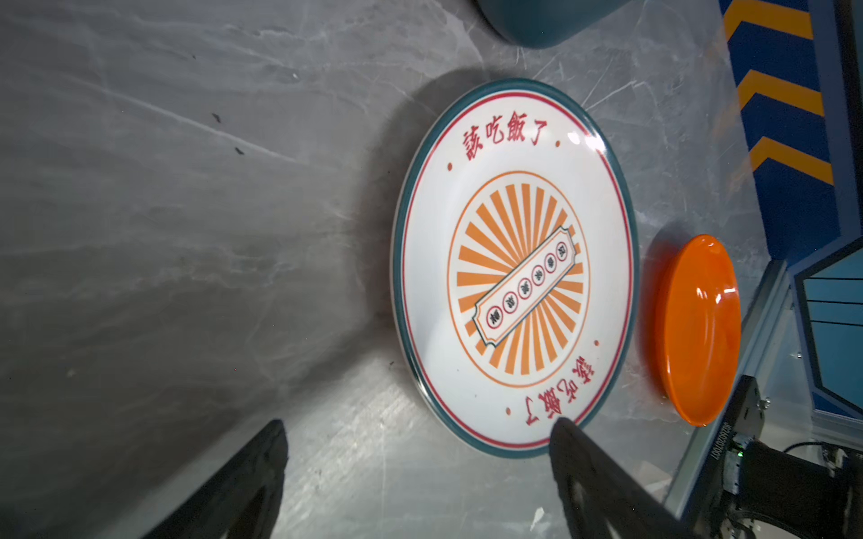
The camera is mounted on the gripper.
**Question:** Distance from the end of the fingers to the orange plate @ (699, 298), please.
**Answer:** About 31.7 cm from the orange plate @ (699, 298).

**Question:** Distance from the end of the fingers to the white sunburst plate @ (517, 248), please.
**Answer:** About 10.9 cm from the white sunburst plate @ (517, 248).

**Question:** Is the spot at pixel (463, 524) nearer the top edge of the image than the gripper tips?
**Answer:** No.

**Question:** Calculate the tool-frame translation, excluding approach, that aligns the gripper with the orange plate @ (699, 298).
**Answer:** To center the orange plate @ (699, 298) on the tool axis, the gripper moves 25.7 cm to the right and 6.4 cm down.

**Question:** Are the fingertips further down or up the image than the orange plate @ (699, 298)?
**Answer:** The fingertips are further down in the image.

